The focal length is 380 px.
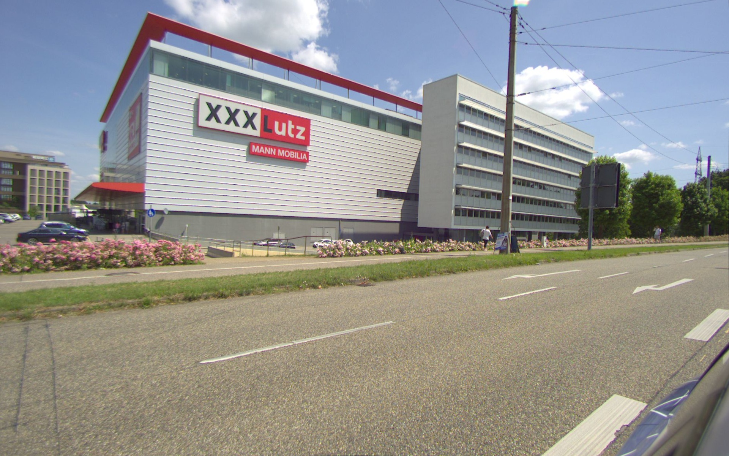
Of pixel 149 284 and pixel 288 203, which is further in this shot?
pixel 288 203

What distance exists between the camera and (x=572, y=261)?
17148 mm

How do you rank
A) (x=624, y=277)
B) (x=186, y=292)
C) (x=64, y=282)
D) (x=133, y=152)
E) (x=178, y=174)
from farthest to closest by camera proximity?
1. (x=133, y=152)
2. (x=178, y=174)
3. (x=624, y=277)
4. (x=64, y=282)
5. (x=186, y=292)

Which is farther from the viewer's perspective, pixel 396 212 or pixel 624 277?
pixel 396 212

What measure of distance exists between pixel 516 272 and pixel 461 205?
166ft

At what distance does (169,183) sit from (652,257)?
51874 millimetres

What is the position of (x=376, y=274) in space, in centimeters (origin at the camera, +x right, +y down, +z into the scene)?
(47, 136, 1051)

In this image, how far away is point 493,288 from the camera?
9.29 metres

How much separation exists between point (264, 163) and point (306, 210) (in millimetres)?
10379

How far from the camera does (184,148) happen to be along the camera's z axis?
51867 mm

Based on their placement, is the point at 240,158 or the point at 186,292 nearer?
the point at 186,292

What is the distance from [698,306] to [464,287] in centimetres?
449

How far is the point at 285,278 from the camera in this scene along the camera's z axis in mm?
9099

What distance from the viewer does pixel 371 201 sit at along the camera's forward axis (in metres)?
73.2

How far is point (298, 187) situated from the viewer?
63032 millimetres

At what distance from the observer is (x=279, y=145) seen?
60.8 metres

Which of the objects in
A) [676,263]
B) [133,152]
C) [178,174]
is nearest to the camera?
[676,263]

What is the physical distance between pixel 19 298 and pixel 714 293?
46.9 feet

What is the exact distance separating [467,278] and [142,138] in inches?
2075

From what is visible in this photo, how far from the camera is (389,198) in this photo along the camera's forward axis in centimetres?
7621

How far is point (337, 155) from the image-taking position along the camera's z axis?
67916mm

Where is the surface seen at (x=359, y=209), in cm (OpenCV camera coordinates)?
(4, -248, 7146)

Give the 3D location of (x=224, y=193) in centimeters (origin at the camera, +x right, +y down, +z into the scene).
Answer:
(-1989, -433, 5543)
